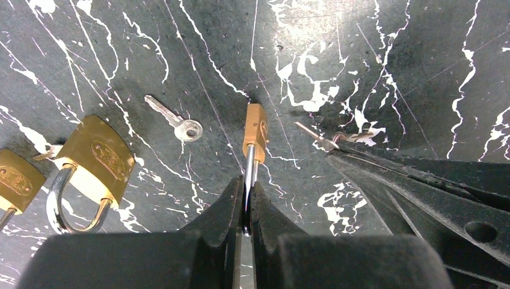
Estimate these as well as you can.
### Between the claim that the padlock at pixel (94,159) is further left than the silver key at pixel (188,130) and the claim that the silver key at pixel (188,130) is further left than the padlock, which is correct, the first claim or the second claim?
The first claim.

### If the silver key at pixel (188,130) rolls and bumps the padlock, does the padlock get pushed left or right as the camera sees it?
Left.

